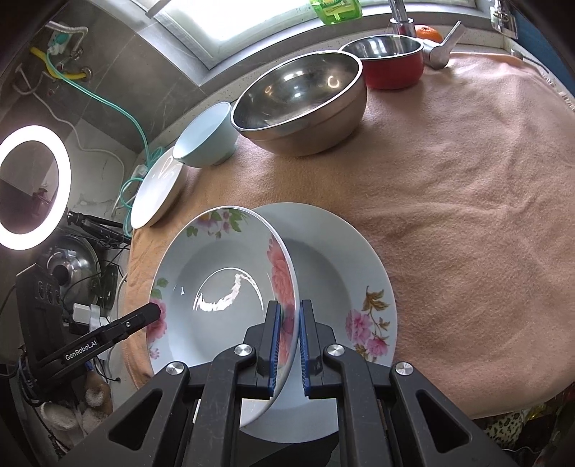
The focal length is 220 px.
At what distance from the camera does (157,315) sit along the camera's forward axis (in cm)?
18.5

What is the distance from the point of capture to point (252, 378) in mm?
69

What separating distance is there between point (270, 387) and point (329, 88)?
10.08 inches

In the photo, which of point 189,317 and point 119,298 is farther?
point 119,298

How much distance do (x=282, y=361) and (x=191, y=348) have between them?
11.3cm

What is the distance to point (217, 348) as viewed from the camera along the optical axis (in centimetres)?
17.0

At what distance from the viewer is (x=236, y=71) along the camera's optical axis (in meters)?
0.376

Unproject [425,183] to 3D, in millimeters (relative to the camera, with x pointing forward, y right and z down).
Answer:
(158, 117, -57)

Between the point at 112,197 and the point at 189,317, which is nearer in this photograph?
the point at 189,317

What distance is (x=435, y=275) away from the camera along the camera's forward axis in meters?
0.136

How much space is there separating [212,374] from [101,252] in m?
0.765

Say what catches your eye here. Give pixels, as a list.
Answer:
- red pot [391, 64]

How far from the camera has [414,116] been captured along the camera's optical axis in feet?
0.582

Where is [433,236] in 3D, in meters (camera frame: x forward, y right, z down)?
(0.144, 0.111, -0.010)

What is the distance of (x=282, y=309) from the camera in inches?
5.15

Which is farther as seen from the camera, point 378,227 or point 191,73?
point 191,73

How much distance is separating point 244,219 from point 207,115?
244 millimetres

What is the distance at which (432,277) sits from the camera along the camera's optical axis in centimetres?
13.7
